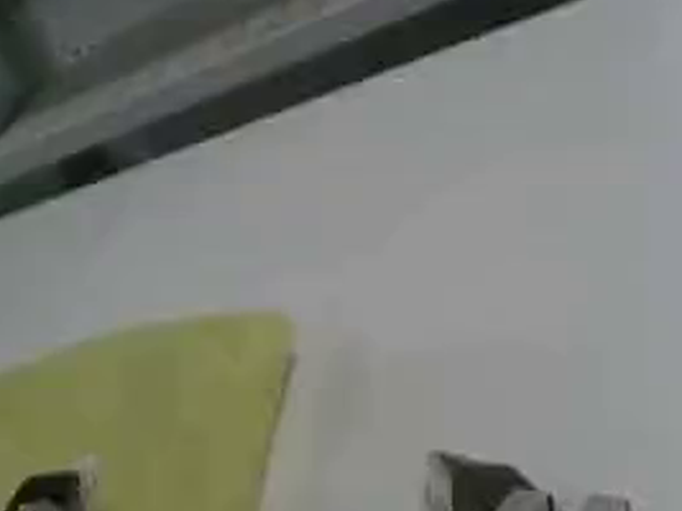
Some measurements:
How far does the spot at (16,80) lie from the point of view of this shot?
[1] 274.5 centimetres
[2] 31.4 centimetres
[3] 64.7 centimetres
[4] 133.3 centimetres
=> [4]
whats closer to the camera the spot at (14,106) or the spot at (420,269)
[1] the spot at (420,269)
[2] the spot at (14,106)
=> [1]
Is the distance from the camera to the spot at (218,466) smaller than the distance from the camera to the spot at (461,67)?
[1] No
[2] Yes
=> [2]
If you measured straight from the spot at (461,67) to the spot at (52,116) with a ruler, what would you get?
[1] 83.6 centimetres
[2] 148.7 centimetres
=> [1]
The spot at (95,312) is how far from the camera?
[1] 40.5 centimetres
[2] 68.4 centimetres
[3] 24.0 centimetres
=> [1]
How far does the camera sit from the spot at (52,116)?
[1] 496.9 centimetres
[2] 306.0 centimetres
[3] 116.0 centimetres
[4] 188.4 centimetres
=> [3]
